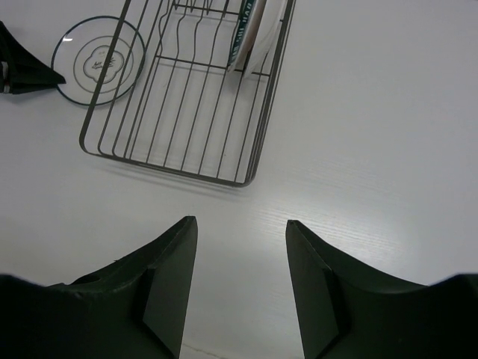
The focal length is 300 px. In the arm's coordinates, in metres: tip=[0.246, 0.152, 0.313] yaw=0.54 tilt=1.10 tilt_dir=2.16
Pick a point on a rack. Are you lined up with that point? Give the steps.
Rack: pixel (191, 119)
Where the gripper would land, going straight down: (262, 245)
Offset right in the image ~ -0.116 m
Offset up in the image ~ 0.213 m
Image right, in the arm's axes = (cos(yaw), sin(yaw)) = (cos(0.54), sin(0.54)) = (0.858, 0.514)
Image up, in the arm's axes = (-sin(yaw), cos(yaw)) = (-0.514, 0.858)
Move = offset right * image right + offset up * image up = -0.116 * (0.858, 0.514) + 0.213 * (-0.514, 0.858) = (-0.209, 0.123) m
Target = tip + move = (0.246, 0.152) + (-0.209, 0.123) = (0.037, 0.275) m
Distance to move = sqrt((-0.209)**2 + 0.123**2) = 0.243 m
Lined up (within 0.02 m)? 0.243 >= 0.02, so no
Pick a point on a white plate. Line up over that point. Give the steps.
White plate: pixel (259, 45)
Where the gripper would land, going straight down: (262, 245)
Offset right in the image ~ 0.008 m
Offset up in the image ~ 0.248 m
Image right, in the arm's axes = (cos(yaw), sin(yaw)) = (cos(0.54), sin(0.54)) = (0.858, 0.514)
Image up, in the arm's axes = (-sin(yaw), cos(yaw)) = (-0.514, 0.858)
Move = offset right * image right + offset up * image up = 0.008 * (0.858, 0.514) + 0.248 * (-0.514, 0.858) = (-0.121, 0.217) m
Target = tip + move = (0.246, 0.152) + (-0.121, 0.217) = (0.125, 0.369) m
Distance to move = sqrt((-0.121)**2 + 0.217**2) = 0.248 m
Lined up before moving (within 0.02 m)? 0.248 >= 0.02, so no
